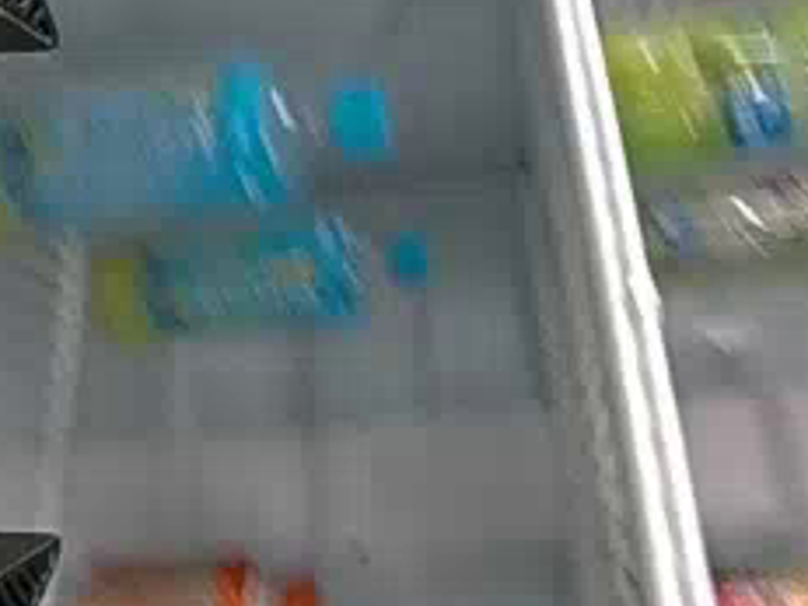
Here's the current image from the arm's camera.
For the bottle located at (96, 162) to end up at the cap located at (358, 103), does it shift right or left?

Right

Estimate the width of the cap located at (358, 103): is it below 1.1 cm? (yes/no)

No

